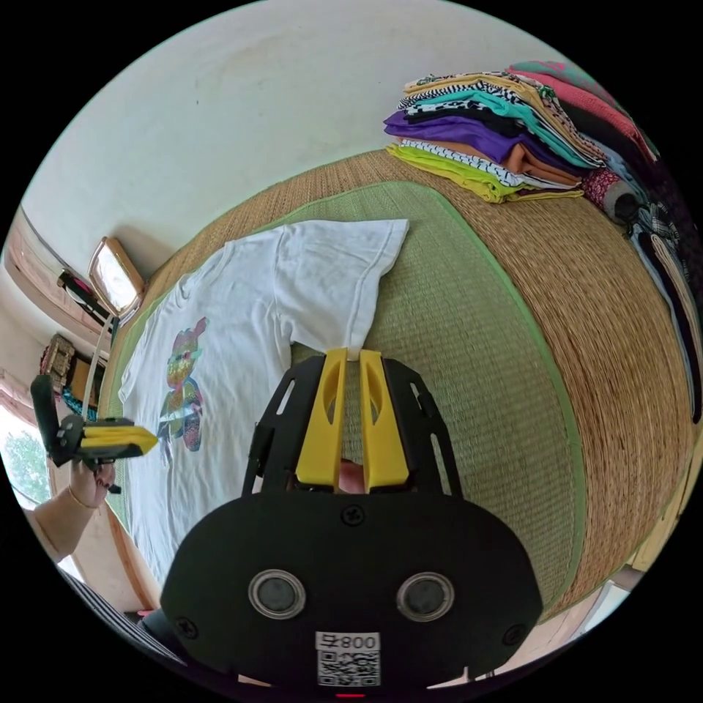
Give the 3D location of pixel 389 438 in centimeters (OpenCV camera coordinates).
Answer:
(1.4, 3.0, 7.0)

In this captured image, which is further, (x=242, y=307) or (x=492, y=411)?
(x=242, y=307)

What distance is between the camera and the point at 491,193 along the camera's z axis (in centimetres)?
20.8

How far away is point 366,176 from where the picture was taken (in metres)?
0.34

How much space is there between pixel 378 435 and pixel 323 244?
0.908ft

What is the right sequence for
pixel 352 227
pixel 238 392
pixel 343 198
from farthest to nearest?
1. pixel 343 198
2. pixel 352 227
3. pixel 238 392

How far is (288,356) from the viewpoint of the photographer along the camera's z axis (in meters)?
0.21

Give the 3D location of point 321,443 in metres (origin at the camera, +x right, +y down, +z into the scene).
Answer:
(-0.010, 0.031, 0.069)

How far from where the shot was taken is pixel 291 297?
0.24m

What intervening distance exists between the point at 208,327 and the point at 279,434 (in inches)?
12.25

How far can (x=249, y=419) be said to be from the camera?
0.20 meters

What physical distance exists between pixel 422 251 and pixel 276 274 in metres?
0.20

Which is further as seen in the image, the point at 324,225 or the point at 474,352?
the point at 324,225

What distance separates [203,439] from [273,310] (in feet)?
0.61

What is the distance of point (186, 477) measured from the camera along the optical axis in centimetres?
19.1

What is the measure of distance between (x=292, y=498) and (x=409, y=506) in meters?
0.03

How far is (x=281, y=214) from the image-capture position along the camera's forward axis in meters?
0.37

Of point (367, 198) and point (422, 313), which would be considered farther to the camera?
point (367, 198)

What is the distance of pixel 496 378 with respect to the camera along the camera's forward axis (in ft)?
0.47

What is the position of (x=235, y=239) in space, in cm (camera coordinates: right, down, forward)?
(-27.4, -27.8, 39.7)

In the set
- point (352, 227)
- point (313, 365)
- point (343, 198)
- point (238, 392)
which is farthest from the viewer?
point (343, 198)

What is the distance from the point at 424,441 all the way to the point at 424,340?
0.12 meters

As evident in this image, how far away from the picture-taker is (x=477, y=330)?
16.2cm
